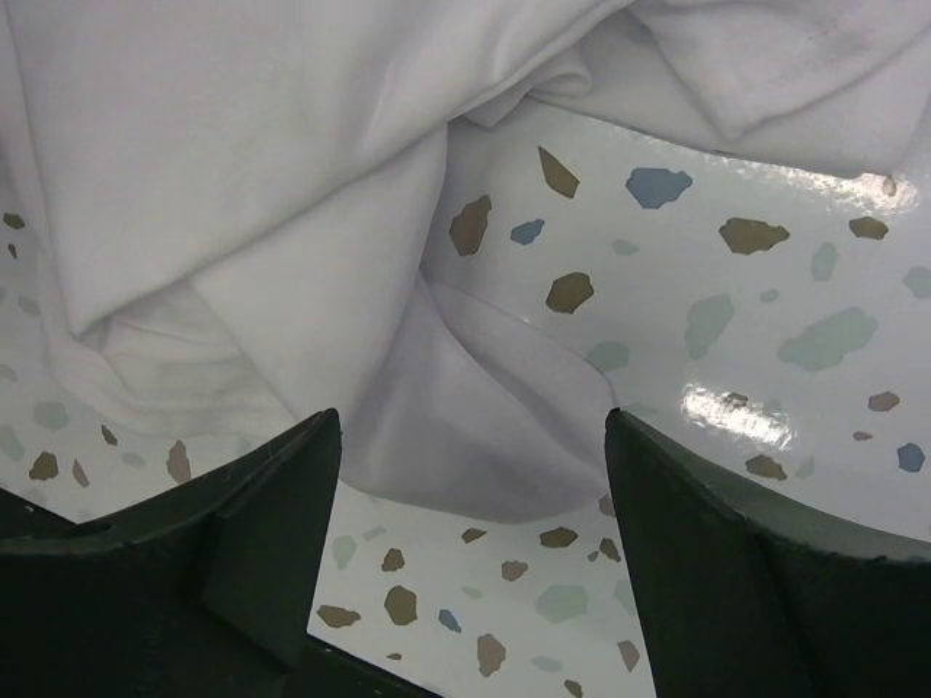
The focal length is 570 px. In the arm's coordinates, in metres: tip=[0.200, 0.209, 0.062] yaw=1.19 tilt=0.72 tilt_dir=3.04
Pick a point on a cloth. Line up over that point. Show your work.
Cloth: pixel (227, 163)
Where the gripper would land: (496, 396)
Offset right in the picture ≈ -0.071 m
Offset up in the picture ≈ 0.069 m
Picture right, in the arm's axes = (cos(yaw), sin(yaw)) = (cos(1.19), sin(1.19)) = (0.372, 0.928)
Picture up, in the arm's axes = (-sin(yaw), cos(yaw)) = (-0.928, 0.372)
Move = offset right × picture right + offset up × picture up = -0.071 × (0.372, 0.928) + 0.069 × (-0.928, 0.372) = (-0.090, -0.040) m
New position = tip + move = (0.200, 0.209) + (-0.090, -0.040) = (0.110, 0.169) m
Distance to move = √((-0.090)² + (-0.040)²) = 0.098 m
Lined up to begin with (within 0.02 m)? 0.098 ≥ 0.02, so no
